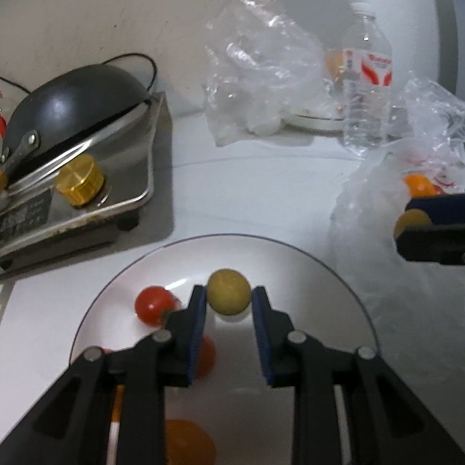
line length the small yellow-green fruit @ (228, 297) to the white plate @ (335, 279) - 0.06 m
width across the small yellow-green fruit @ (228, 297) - 0.02 m
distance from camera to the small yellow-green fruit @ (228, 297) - 0.11 m
